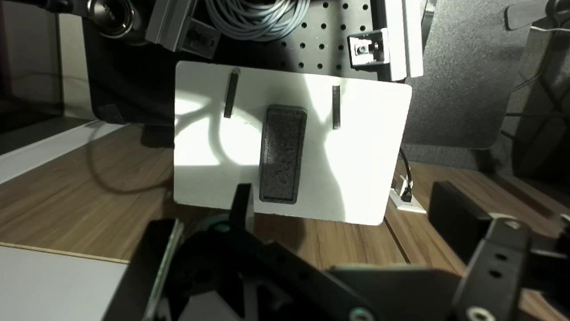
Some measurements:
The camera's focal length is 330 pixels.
Across, is the dark grey block bigger than 6.9 centimetres?
no
Longest visible extent of the dark grey block in centimetres? Answer in a sentence.
The true length of the dark grey block, not its pixel size, is 13.3 centimetres.
The wall outlet vs the dark grey block, which is nearer the lens? Answer in a sentence.
Comparing the wall outlet with the dark grey block, the nearer to the camera is the dark grey block.
